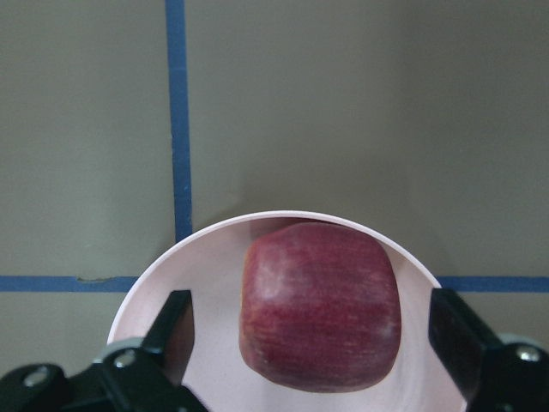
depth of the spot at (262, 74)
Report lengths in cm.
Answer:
21.4 centimetres from the camera.
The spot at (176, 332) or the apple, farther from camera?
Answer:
The apple is further away.
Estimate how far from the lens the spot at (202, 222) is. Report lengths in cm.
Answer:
Depth: 22.9 centimetres.
